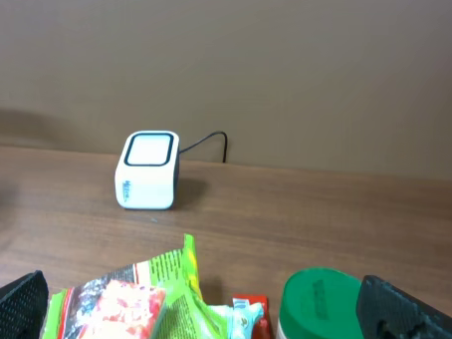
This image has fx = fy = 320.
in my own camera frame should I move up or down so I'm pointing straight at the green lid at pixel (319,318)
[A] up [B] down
[B]
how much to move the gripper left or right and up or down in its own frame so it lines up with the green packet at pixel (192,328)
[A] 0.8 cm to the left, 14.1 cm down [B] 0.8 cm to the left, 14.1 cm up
[A]
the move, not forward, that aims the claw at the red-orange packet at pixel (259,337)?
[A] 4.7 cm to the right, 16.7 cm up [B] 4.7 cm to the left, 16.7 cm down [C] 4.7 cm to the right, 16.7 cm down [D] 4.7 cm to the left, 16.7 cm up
[C]
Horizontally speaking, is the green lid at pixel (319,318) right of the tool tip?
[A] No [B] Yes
[B]
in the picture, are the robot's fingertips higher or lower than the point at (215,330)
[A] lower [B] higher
[B]
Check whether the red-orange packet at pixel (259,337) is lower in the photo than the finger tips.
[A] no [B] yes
[B]
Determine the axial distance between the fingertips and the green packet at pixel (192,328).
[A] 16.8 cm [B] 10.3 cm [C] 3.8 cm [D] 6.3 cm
[B]
